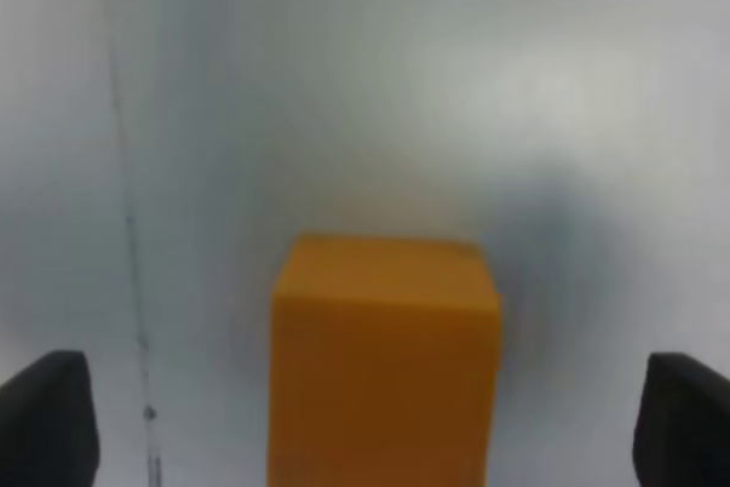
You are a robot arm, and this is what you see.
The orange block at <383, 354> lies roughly 0.7 centimeters from the fingertips.
